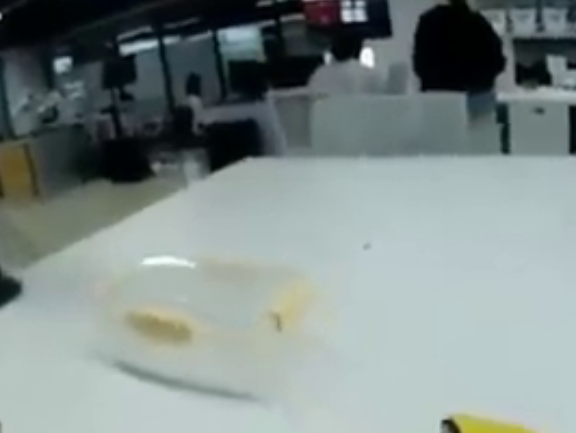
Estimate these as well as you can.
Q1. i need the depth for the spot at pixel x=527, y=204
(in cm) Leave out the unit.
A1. 71.6

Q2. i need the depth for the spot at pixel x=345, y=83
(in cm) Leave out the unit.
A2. 243.9

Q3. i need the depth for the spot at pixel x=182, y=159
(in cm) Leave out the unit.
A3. 472.5

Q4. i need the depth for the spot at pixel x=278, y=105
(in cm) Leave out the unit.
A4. 219.1

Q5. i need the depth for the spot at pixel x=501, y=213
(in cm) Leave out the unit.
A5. 69.3

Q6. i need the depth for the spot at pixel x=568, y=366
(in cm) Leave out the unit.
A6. 32.5

